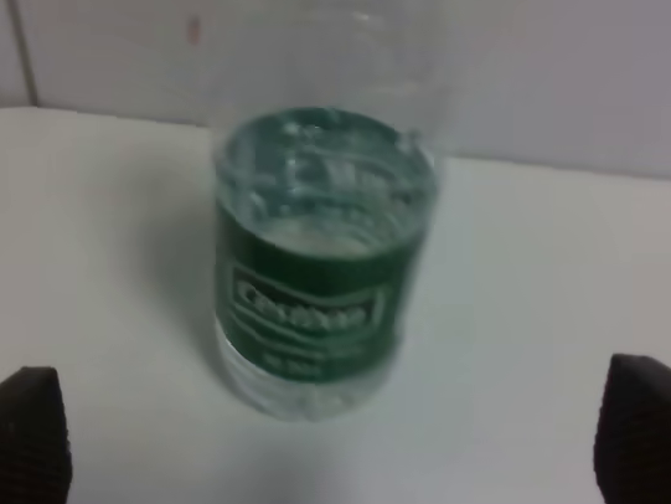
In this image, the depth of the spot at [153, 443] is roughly 0.199m.
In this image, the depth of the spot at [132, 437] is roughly 0.199m.
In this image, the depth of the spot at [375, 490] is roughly 0.200m.
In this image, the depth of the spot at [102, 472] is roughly 0.191m.
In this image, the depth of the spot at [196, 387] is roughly 0.214m.
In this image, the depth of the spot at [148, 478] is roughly 0.192m.
